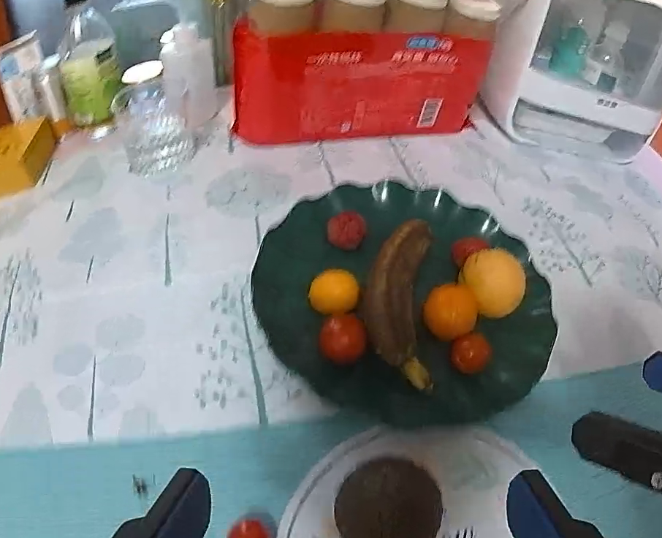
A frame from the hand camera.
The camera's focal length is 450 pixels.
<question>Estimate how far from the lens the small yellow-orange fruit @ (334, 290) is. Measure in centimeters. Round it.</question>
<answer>33 cm.</answer>
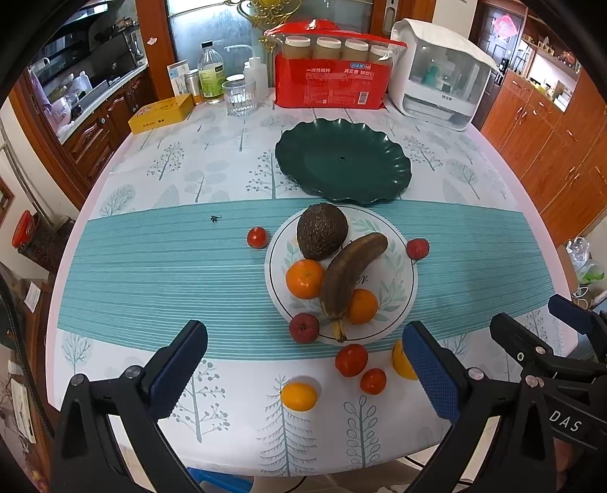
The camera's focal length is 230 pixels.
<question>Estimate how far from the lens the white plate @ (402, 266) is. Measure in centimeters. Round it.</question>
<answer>30 cm.</answer>
